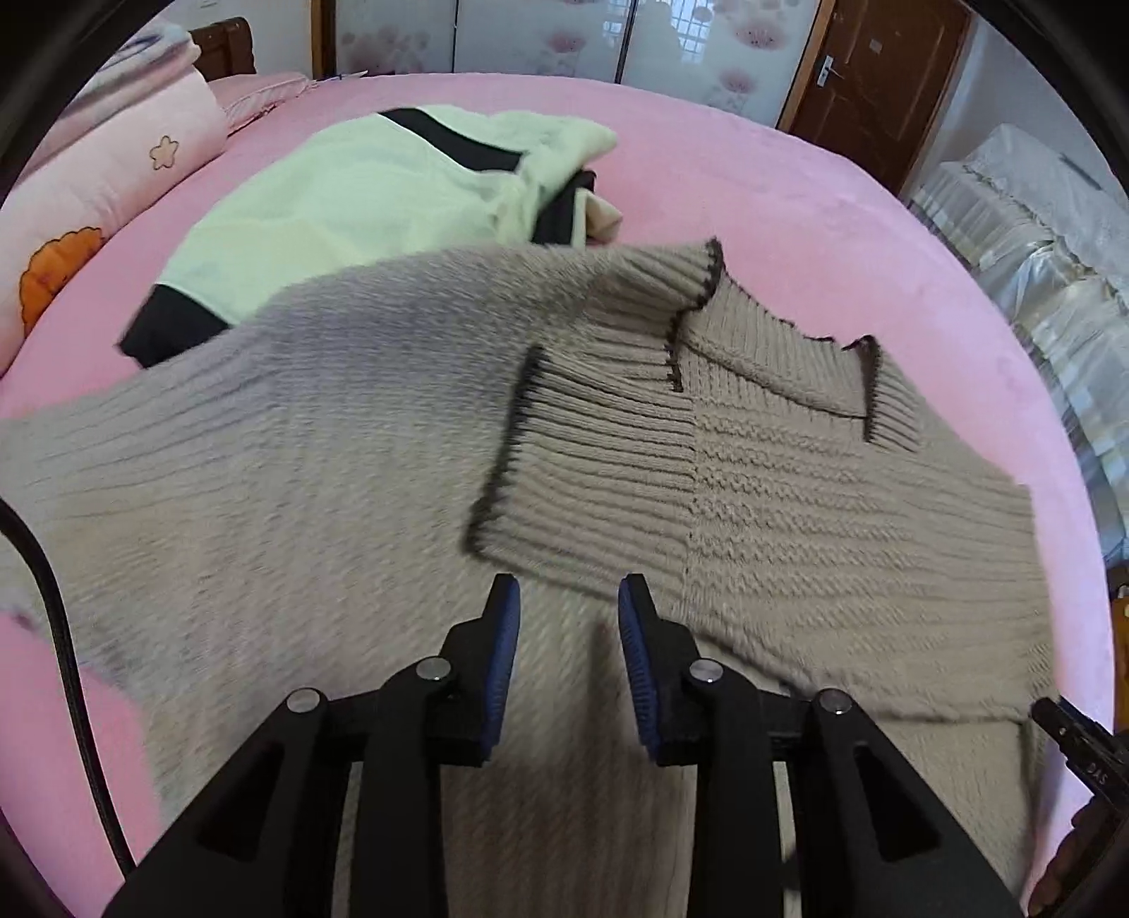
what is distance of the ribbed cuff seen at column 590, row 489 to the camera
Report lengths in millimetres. 155 millimetres.
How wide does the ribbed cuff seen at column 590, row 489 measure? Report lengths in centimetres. 7.3 centimetres.
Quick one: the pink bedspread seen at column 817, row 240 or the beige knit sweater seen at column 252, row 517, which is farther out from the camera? The pink bedspread.
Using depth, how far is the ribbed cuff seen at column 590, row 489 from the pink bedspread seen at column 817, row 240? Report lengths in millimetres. 416 millimetres.
